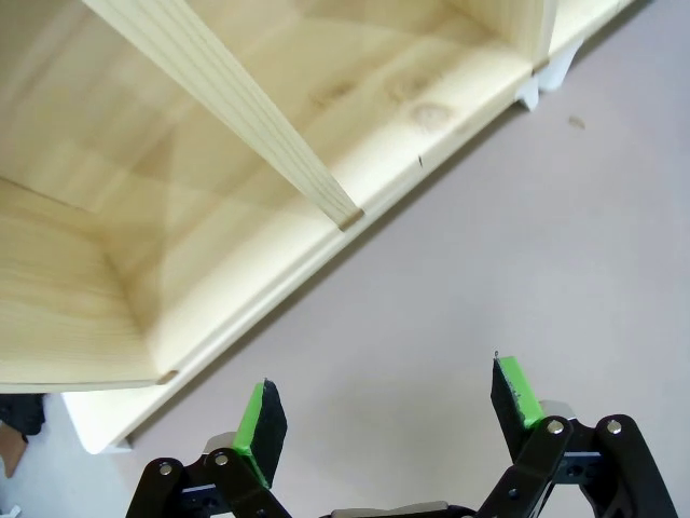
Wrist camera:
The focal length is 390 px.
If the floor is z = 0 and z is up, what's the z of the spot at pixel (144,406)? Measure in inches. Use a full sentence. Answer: Measured up from the floor, the spot at pixel (144,406) is at 2.0 inches.
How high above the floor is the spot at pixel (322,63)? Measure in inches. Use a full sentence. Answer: Measured up from the floor, the spot at pixel (322,63) is at 2.9 inches.
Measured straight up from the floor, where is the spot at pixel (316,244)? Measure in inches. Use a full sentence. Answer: Relative to the floor, the height of the spot at pixel (316,244) is 2.6 inches.
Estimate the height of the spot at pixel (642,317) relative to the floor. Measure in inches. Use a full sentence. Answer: Relative to the floor, the height of the spot at pixel (642,317) is 0.0 inches.
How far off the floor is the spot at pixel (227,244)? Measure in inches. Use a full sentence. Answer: Relative to the floor, the height of the spot at pixel (227,244) is 2.7 inches.
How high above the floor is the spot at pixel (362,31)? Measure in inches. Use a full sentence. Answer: The spot at pixel (362,31) is 2.9 inches above the floor.
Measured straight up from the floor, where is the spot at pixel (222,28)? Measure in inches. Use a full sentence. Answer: The spot at pixel (222,28) is 4.3 inches above the floor.
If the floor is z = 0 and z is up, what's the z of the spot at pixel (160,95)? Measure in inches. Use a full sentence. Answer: The spot at pixel (160,95) is 4.2 inches above the floor.
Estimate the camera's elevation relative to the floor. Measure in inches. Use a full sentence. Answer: The camera is 12.1 inches above the floor.
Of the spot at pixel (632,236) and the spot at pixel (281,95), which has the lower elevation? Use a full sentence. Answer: The one that's lower is the spot at pixel (632,236).
